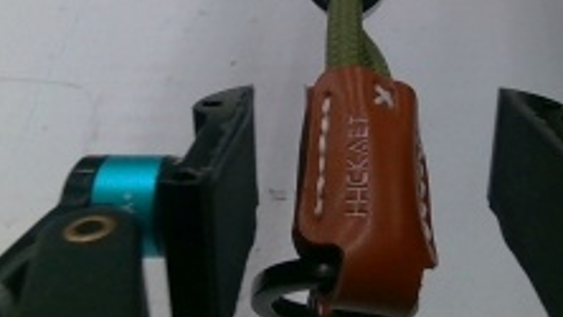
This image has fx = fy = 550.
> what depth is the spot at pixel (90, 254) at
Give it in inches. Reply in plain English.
The spot at pixel (90, 254) has a depth from the camera of 2.6 in.
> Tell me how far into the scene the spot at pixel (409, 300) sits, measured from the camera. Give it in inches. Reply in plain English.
The estimated depth of the spot at pixel (409, 300) from the camera is 3.3 in.
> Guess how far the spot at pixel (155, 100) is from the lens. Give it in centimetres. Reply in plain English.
In camera coordinates, the spot at pixel (155, 100) has a depth of 29.5 cm.
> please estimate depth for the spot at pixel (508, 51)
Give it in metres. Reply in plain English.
The spot at pixel (508, 51) is at a depth of 0.284 m.
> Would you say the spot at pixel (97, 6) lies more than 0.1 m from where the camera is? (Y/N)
Y
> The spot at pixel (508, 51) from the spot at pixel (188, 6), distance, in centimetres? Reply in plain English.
Taking depth into account, the spot at pixel (508, 51) and the spot at pixel (188, 6) are 18.5 cm apart.
